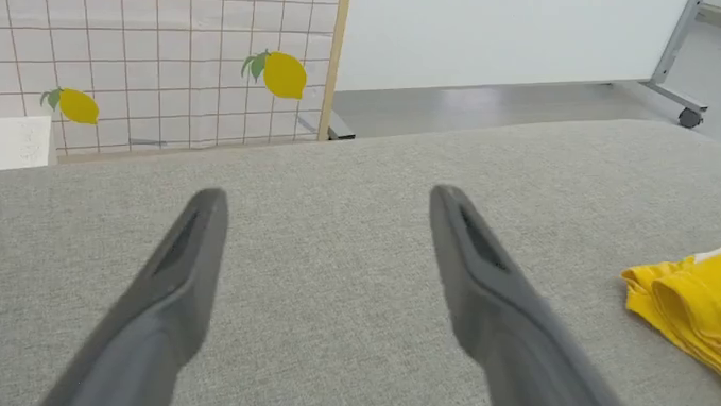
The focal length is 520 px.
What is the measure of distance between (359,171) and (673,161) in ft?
1.055

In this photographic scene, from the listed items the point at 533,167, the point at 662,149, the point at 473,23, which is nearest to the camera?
the point at 533,167

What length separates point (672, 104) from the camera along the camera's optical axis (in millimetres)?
1623

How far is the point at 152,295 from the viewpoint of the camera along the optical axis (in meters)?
0.076

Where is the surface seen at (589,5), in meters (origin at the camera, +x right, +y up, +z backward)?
(0.571, 0.493, -1.308)

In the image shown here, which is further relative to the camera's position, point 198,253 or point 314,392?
point 314,392

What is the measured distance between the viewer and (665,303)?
30.1 centimetres

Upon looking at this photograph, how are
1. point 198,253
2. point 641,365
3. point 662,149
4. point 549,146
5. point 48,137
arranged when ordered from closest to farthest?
point 198,253, point 641,365, point 549,146, point 662,149, point 48,137

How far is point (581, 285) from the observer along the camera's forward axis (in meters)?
0.317

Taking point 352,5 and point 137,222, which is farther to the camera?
point 352,5

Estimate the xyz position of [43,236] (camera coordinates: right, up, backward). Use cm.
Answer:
(-17.1, -1.8, -26.5)

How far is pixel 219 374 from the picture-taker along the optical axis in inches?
8.63

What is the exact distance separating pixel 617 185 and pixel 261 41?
58.5cm

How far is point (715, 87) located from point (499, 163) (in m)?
1.987

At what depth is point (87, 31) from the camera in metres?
0.687

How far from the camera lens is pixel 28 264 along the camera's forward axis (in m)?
0.246

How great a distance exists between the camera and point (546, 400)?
69 millimetres

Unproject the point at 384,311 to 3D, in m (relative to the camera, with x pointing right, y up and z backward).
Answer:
(0.012, -0.054, -0.267)

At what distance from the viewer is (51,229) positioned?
0.270m

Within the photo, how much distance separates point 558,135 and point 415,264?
0.933 feet

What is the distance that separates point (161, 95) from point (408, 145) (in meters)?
0.522

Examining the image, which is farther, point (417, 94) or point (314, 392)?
point (417, 94)

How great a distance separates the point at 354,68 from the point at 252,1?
1.225 ft
